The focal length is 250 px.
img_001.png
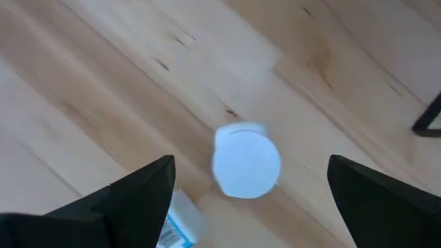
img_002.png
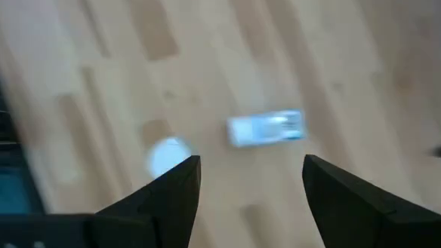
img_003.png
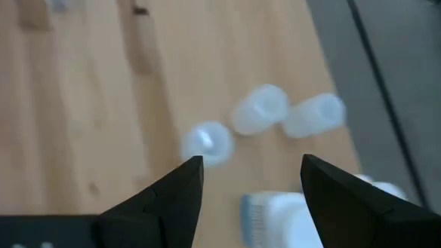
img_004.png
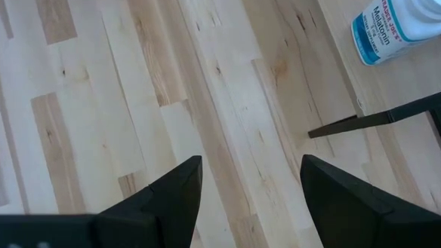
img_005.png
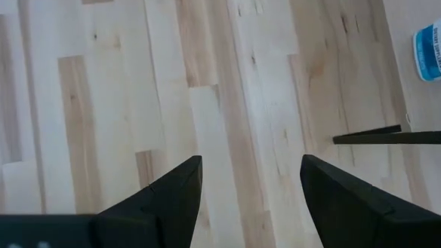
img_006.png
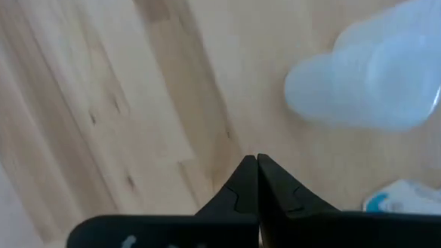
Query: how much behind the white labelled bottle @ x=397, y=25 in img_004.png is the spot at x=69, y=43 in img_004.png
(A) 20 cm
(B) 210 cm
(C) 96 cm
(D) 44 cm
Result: A
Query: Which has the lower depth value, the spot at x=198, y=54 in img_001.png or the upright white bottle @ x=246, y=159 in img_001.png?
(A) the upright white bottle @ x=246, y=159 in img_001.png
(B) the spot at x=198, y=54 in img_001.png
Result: A
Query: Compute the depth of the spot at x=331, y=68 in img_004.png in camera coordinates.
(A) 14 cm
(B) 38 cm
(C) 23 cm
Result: B
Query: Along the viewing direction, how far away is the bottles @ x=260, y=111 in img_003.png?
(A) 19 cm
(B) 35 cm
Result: A
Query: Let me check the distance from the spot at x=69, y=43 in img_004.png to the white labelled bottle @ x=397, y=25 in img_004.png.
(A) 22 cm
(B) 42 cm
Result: B
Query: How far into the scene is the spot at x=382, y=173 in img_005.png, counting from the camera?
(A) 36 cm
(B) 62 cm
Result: A
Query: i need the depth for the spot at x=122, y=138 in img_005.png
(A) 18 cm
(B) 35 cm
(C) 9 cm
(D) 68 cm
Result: B
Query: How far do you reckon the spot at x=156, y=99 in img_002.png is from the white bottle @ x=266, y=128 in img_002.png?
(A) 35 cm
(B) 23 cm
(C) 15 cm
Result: C
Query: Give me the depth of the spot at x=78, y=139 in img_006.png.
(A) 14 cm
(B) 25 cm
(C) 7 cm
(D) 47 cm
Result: B
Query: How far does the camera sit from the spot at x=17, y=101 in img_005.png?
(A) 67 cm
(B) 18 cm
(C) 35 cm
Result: C
